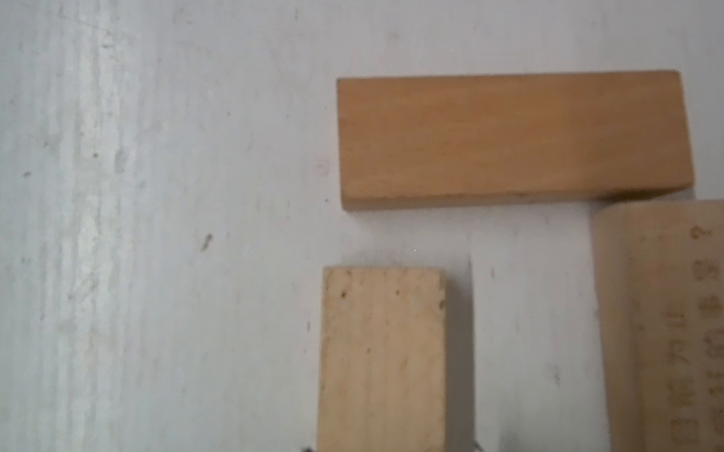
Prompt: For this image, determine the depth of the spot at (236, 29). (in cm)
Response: 11.7 centimetres.

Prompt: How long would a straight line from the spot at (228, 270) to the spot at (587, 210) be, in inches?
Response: 3.3 inches.

